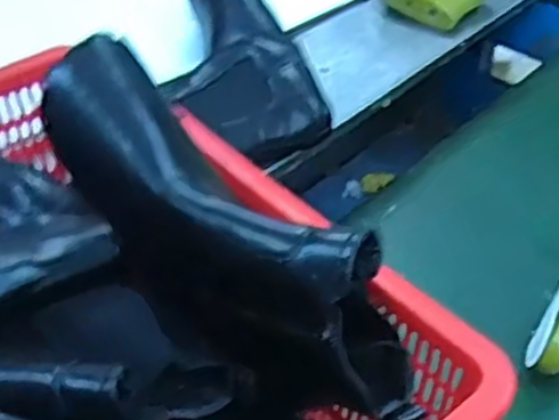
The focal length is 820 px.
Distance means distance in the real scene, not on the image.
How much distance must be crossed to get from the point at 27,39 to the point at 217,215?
3.934 feet

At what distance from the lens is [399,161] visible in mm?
1347

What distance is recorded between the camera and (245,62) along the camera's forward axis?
857mm

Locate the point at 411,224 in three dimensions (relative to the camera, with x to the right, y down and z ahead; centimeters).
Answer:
(13.7, 1.5, 83.7)

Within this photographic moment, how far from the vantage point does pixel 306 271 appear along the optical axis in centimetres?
45.4

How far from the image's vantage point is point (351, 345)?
47.6 centimetres

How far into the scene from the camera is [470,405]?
425mm

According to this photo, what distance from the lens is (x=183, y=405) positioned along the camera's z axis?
19.83 inches

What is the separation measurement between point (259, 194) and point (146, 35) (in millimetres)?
1231

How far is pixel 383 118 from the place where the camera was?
1.34 m

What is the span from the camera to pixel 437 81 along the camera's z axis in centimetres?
133.2

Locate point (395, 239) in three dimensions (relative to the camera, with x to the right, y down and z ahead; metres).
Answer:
(0.120, 0.030, 0.833)

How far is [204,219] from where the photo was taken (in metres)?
0.50

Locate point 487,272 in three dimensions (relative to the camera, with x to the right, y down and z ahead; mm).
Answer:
(205, 61, 783)
